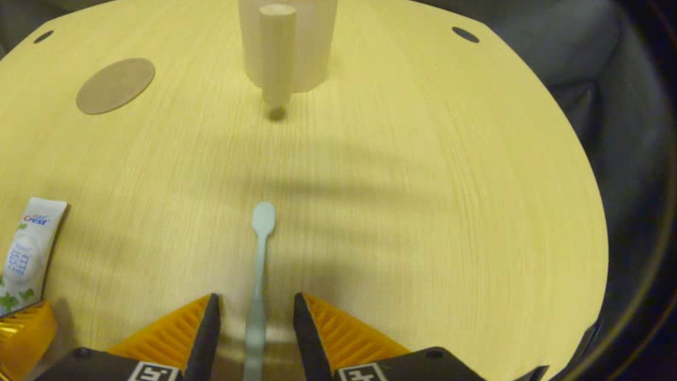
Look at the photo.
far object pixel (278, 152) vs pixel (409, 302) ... Pixel (278, 152)
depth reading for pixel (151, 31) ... 246 millimetres
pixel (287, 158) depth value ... 194 millimetres
